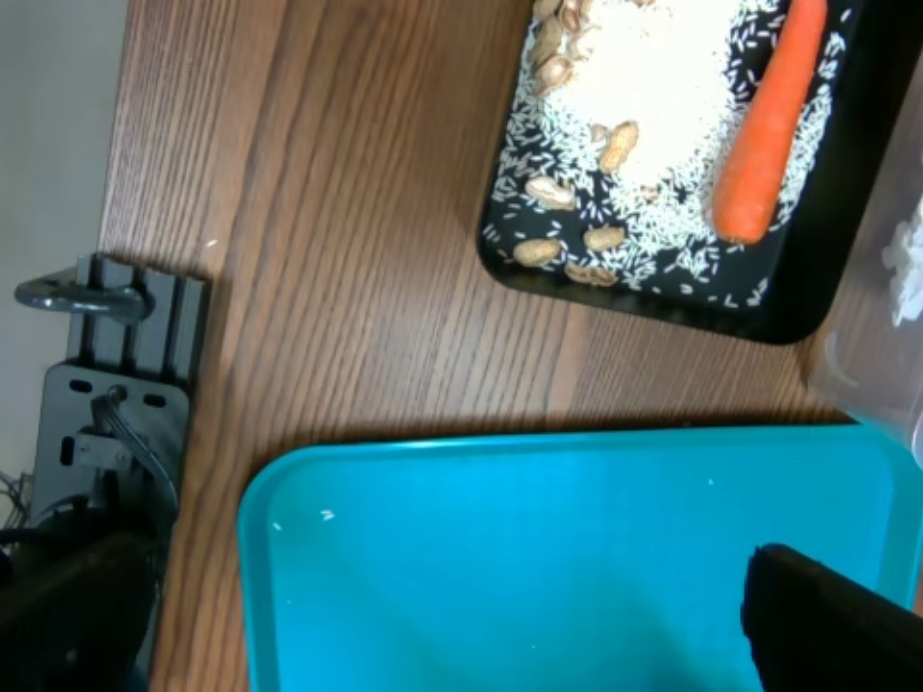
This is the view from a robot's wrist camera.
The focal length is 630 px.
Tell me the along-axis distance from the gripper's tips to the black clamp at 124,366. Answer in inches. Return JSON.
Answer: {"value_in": 7.9}
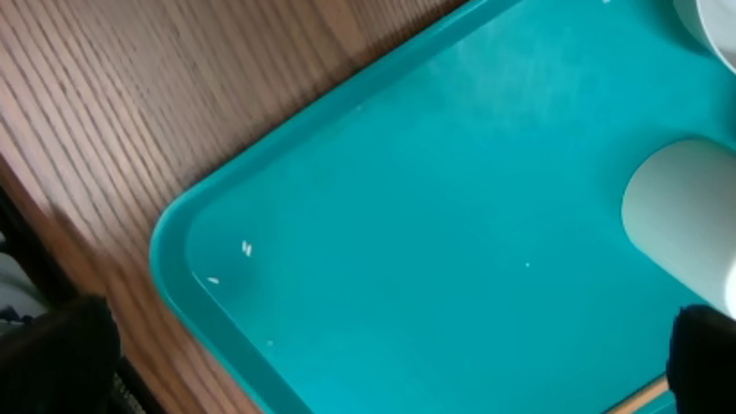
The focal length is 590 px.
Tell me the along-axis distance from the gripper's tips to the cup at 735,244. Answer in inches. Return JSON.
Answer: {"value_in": 5.0}
